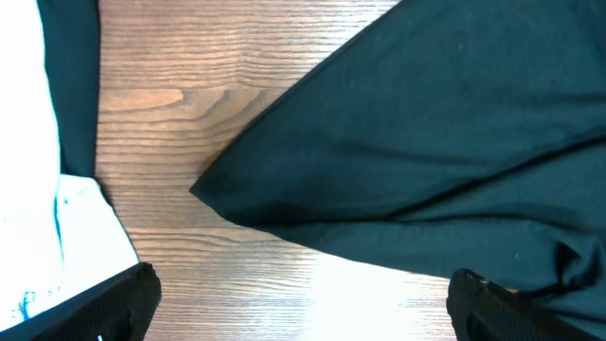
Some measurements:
Gripper needs to go left or right to reach the dark fabric at column 70, row 15?
Left.
How much distance separates the camera from the dark fabric at column 70, row 15? I need it in millimeters. Roughly is fine. Write numbers in words.
Two hundred thirty millimetres.
